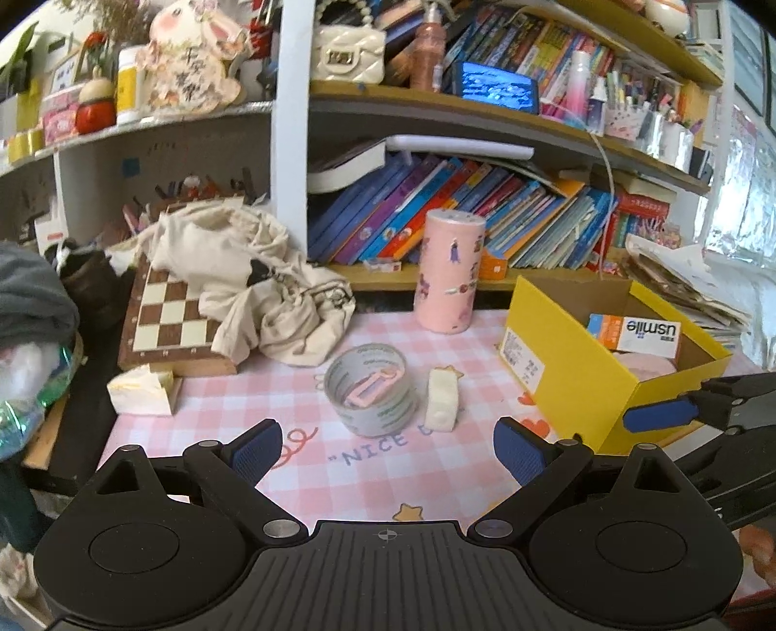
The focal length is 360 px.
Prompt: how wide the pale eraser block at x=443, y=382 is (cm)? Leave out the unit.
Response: 3.0

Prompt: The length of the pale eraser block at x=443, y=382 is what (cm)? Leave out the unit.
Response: 6.5

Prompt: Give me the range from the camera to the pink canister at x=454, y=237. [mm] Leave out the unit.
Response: 448

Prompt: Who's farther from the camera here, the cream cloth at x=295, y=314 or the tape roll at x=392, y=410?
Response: cream cloth

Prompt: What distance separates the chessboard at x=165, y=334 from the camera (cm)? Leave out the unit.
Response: 36.3

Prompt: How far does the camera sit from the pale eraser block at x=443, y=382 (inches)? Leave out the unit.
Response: 14.3

